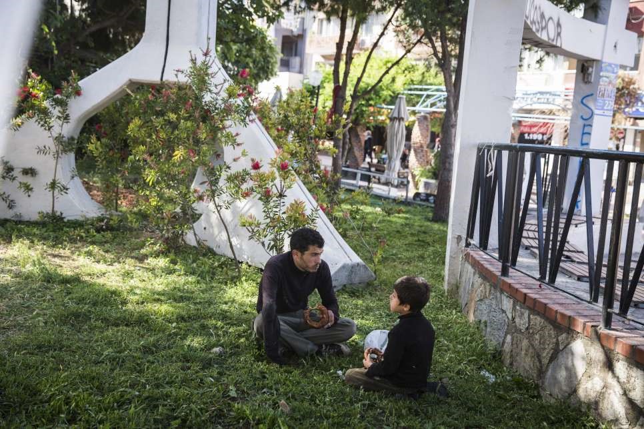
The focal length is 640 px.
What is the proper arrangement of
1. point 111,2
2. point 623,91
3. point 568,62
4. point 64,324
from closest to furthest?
point 64,324 < point 111,2 < point 623,91 < point 568,62

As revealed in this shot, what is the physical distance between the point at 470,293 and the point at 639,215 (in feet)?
18.5

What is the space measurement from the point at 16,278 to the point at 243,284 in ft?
6.87

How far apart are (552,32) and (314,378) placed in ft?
19.9

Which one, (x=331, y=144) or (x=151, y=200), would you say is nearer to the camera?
(x=151, y=200)

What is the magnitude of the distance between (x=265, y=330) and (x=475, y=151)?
3.13 m

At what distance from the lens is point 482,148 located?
5.83m

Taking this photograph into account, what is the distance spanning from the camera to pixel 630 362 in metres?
3.26

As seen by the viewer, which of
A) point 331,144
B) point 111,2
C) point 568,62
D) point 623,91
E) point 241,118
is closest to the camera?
point 241,118

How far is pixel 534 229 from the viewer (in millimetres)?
7496

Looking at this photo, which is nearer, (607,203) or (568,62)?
(607,203)

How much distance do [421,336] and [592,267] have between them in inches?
45.0

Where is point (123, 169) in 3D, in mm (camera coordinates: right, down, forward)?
(-2545, -575, 8172)

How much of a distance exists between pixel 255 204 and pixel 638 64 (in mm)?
20947

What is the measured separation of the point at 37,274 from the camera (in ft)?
19.7

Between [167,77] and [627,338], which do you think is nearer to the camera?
[627,338]

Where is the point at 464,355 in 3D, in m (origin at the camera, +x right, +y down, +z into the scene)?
(1.04, 1.03, 4.65)

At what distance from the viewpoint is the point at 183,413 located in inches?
136

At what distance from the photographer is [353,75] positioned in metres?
32.7

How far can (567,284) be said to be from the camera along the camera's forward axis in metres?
4.72

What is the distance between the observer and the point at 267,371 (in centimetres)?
417

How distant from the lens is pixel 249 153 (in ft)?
24.1

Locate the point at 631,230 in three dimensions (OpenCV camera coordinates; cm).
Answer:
(169, 9, 348)
